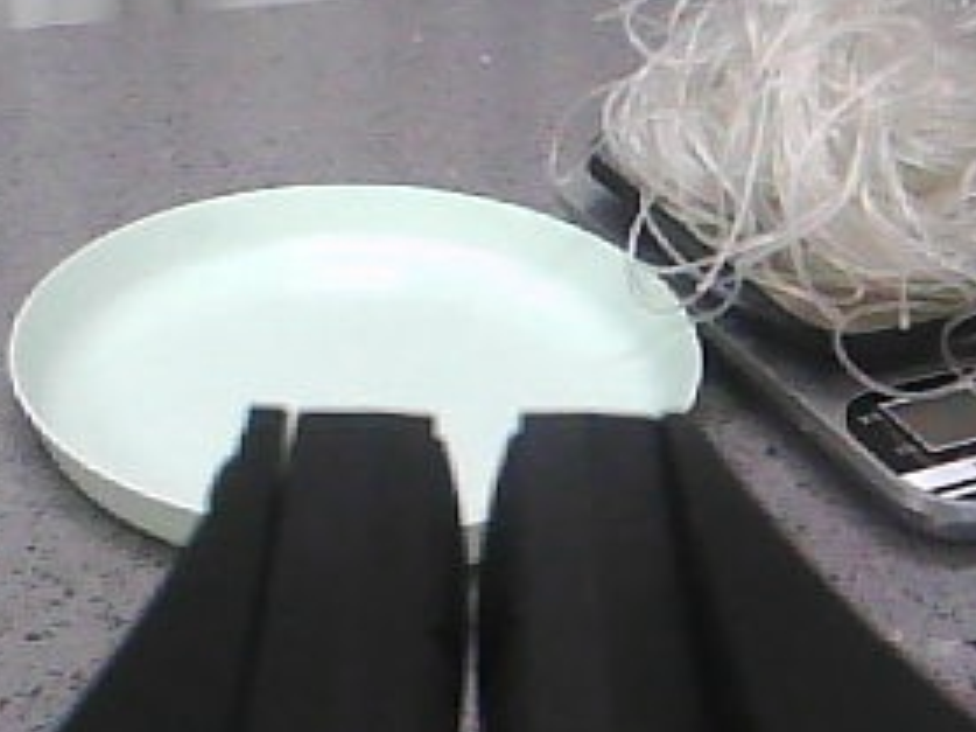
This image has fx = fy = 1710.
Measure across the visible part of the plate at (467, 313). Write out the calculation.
Physical span ≈ 18.3 cm
Edges: (8, 364), (701, 364)
Span in the image = 701 - 8 = 693 px
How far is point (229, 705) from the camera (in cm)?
8.2
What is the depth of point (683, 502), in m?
0.102
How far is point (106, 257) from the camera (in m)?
0.502
